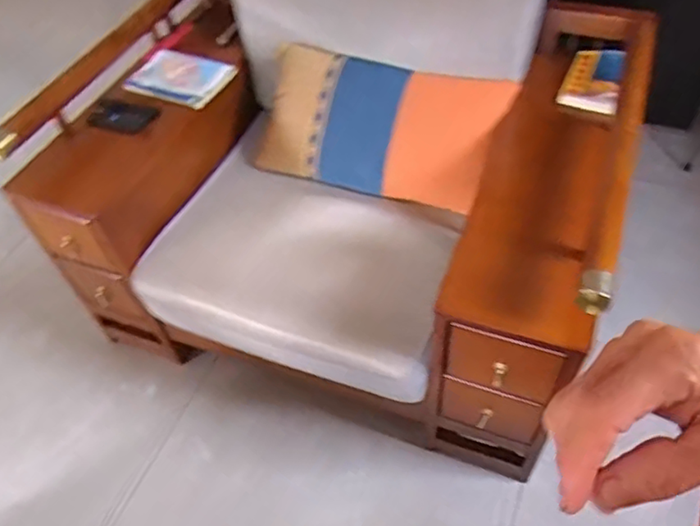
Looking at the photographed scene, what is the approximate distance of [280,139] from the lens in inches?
53.77

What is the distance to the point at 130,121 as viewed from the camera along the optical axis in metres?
1.234

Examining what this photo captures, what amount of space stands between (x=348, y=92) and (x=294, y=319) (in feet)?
1.767

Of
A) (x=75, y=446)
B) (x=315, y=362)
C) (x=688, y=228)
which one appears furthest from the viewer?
(x=688, y=228)

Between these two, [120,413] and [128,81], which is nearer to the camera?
[128,81]

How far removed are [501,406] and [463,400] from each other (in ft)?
0.240

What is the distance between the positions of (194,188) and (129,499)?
2.377ft

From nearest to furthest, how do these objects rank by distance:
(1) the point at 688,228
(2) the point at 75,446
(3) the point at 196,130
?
1. (3) the point at 196,130
2. (2) the point at 75,446
3. (1) the point at 688,228

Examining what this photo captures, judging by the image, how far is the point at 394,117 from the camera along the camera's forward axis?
134.7 cm

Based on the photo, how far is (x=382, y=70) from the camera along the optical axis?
4.309ft

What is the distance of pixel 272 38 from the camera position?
54.10 inches

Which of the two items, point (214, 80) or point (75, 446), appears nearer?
point (214, 80)

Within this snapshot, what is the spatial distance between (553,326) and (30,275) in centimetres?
160.2

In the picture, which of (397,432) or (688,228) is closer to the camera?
(397,432)

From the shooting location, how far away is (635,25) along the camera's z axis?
3.971 ft

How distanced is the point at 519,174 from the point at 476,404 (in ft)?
1.520

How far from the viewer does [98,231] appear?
3.800 ft

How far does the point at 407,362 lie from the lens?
1078 millimetres

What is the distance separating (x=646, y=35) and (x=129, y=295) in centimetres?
123.3

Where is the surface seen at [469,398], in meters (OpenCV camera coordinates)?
(0.222, 0.252, 1.098)

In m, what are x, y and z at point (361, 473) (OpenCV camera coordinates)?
(0.025, 0.479, 1.343)

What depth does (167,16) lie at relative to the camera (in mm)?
1503

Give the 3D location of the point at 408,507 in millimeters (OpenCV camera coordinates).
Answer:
(129, 539, 1300)
